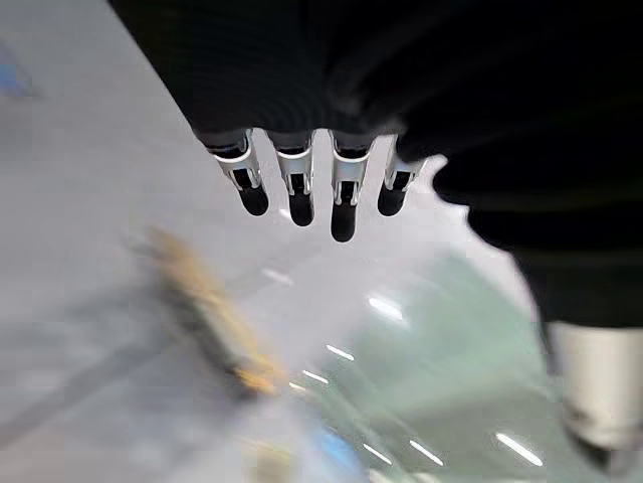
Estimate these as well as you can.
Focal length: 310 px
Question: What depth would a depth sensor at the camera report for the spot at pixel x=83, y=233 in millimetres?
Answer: 574 millimeters.

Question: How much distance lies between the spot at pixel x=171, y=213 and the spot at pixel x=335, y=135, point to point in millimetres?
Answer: 661 millimeters.

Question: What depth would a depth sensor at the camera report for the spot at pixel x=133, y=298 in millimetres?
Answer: 546 millimeters.

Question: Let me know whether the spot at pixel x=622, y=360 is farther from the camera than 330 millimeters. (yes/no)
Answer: No.

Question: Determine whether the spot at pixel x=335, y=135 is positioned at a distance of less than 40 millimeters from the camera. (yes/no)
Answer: No.

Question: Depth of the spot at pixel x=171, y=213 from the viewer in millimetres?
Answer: 661 millimeters.

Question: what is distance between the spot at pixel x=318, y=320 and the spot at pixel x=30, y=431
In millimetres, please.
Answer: 462 millimeters.

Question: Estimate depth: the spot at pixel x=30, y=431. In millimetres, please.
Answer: 410 millimeters.

